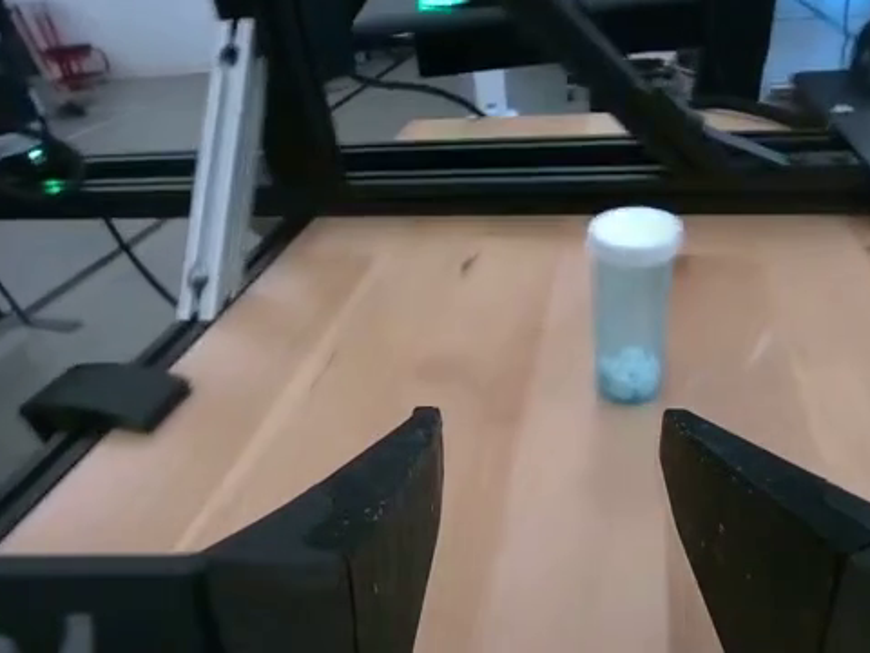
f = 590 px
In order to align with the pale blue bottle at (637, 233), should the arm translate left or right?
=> Right!
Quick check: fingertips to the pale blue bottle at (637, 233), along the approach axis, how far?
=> Still 7.2 centimetres.
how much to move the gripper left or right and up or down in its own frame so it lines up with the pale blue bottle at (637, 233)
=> Shift 2.7 centimetres right and 2.2 centimetres up.
